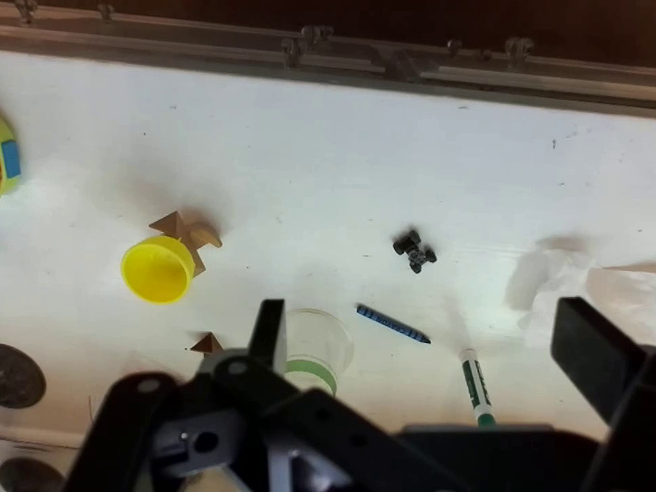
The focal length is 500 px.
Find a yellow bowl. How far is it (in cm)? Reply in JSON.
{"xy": [156, 262], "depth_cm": 44.6}
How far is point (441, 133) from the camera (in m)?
0.430
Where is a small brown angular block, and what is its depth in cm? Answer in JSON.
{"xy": [208, 340], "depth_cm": 53.6}
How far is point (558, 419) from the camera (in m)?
0.554
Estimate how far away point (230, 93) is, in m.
0.429
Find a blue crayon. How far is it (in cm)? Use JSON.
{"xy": [363, 309], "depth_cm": 50.9}
